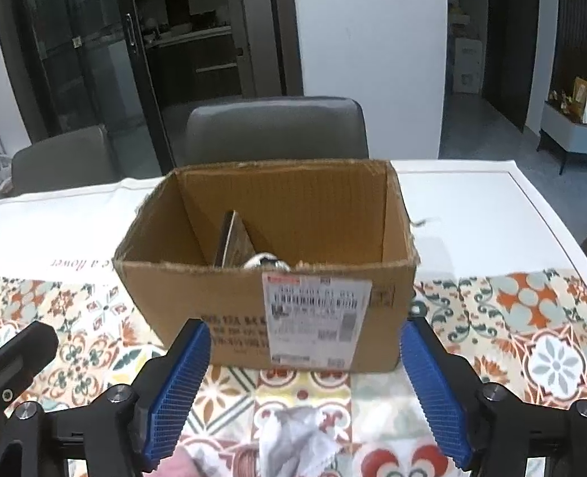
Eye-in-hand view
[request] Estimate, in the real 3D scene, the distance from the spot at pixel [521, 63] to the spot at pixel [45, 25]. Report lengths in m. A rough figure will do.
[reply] Best guess: 3.29 m.
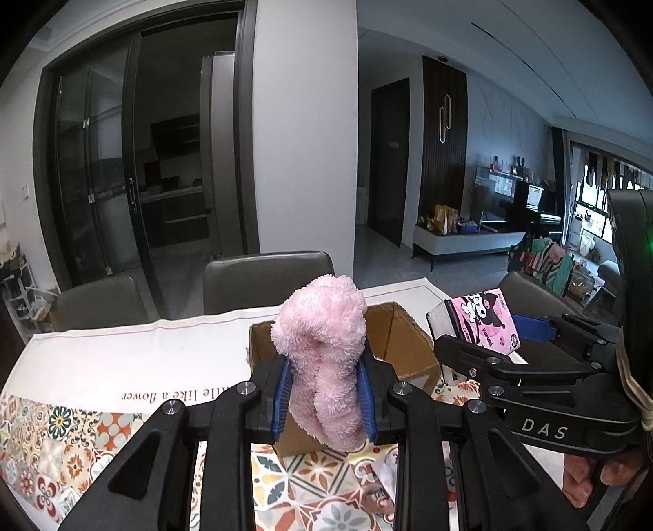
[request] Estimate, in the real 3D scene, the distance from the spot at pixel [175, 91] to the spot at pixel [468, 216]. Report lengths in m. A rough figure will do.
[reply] Best guess: 4.09 m.
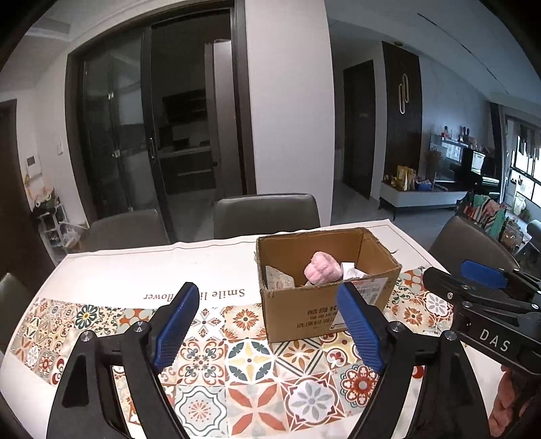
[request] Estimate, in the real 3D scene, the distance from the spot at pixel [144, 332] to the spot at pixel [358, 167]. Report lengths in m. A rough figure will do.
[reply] Best guess: 3.44 m.
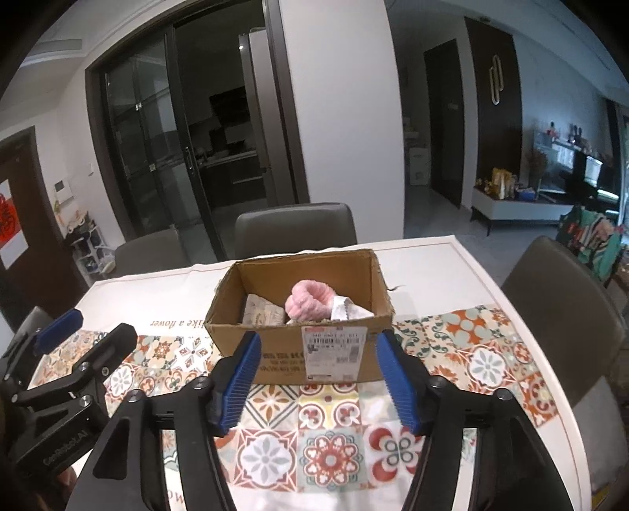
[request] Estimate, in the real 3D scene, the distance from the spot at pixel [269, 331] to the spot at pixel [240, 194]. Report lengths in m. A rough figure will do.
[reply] Best guess: 3.43 m.
